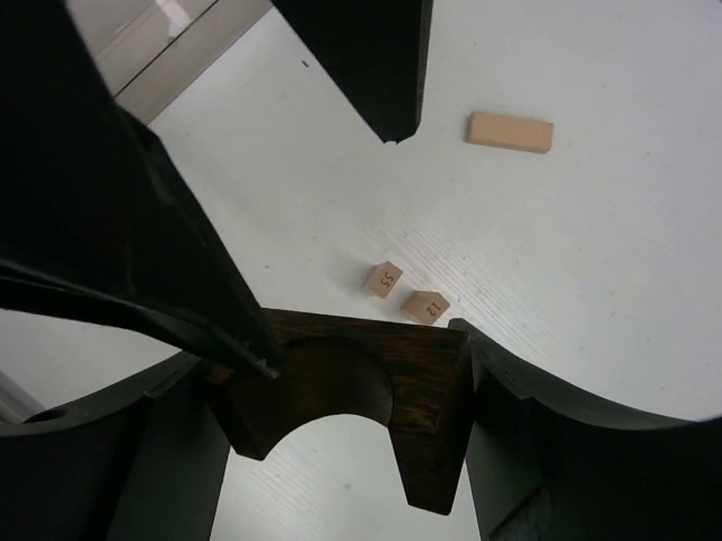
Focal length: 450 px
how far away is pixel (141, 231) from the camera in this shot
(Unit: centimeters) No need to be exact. ~5 cm.
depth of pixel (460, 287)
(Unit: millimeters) ~402 mm.
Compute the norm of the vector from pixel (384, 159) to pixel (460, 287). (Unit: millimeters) ~134 mm.
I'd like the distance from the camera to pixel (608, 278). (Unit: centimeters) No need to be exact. ~41 cm.
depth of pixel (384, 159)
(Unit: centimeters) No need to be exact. ~40 cm.
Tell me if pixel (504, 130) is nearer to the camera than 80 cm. Yes.
